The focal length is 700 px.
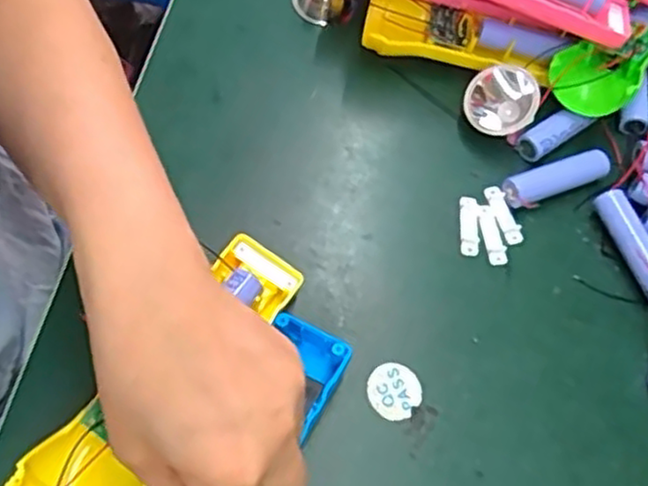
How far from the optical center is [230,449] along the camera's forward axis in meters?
0.25

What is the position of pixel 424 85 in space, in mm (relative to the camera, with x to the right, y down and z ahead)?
(65, -103, 446)

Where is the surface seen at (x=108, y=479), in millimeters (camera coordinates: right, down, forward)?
(-95, 103, 321)

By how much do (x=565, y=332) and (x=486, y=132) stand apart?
0.12 metres

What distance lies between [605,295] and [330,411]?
0.554ft

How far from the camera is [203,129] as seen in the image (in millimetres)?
420

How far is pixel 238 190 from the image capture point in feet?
1.32

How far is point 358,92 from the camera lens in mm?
446

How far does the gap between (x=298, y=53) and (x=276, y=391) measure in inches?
10.35

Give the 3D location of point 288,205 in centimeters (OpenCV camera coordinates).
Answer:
(-2.0, -2.2, 40.0)

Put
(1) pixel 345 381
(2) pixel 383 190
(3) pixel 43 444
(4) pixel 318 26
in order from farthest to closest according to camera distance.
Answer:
1. (4) pixel 318 26
2. (2) pixel 383 190
3. (1) pixel 345 381
4. (3) pixel 43 444

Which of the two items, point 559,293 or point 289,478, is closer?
point 289,478

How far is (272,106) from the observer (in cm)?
43.1

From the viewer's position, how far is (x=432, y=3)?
17.47 inches

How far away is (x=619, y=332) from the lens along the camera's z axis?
1.276ft

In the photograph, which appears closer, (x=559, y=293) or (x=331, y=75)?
(x=559, y=293)

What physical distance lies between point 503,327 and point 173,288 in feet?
0.65

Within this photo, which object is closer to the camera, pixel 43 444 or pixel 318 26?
pixel 43 444

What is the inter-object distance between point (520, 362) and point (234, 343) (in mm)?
176

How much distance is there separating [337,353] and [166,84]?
0.668ft

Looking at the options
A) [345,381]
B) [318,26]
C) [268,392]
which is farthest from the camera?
[318,26]

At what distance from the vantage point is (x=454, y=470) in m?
0.35

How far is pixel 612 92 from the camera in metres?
0.42
